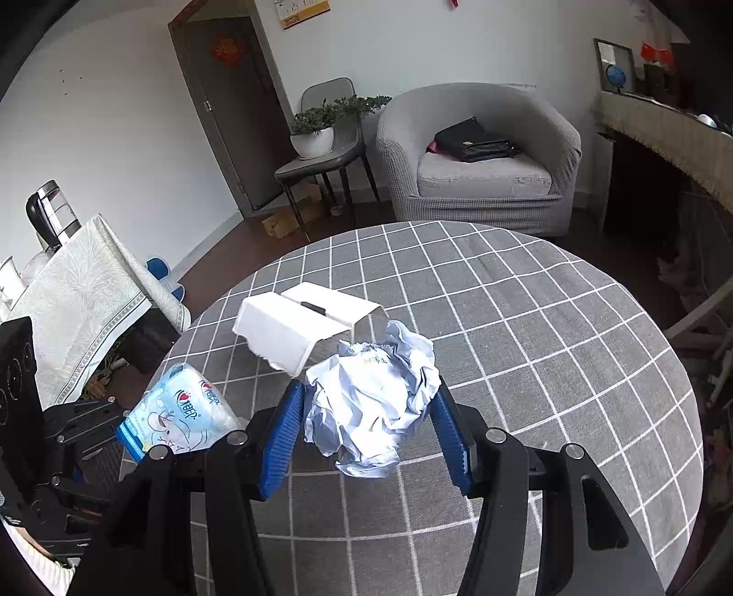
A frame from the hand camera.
Q: How far is the torn white box at column 302, row 321 from where the picture was taken?
(A) 9.9 centimeters
(B) 16.5 centimeters
A: (B) 16.5 centimeters
Q: If I drew a straight line from pixel column 393, row 94 to pixel column 435, row 314, how long would it be?
(A) 611.4 centimeters
(B) 71.7 centimeters
(C) 299.2 centimeters
(D) 146.4 centimeters
A: (D) 146.4 centimeters
Q: Please tell me whether the grey checked worktop at column 527, row 329 or the crumpled paper ball at column 371, row 404 is farther from the camera.
(A) the grey checked worktop
(B) the crumpled paper ball
A: (A) the grey checked worktop
